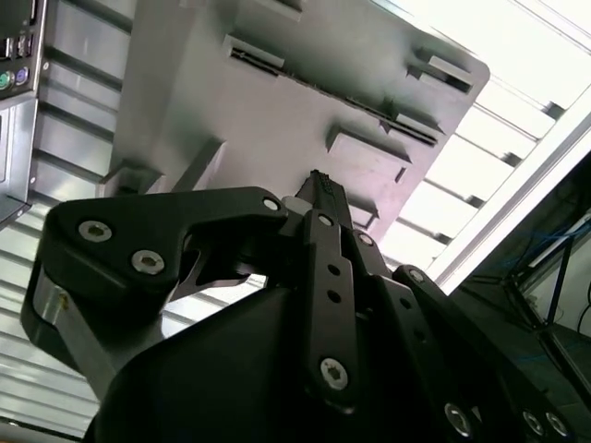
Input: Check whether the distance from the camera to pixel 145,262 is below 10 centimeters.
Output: Yes
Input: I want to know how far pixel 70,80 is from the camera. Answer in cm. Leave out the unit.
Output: 24.7
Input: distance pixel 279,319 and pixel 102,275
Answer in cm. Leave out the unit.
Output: 3.8
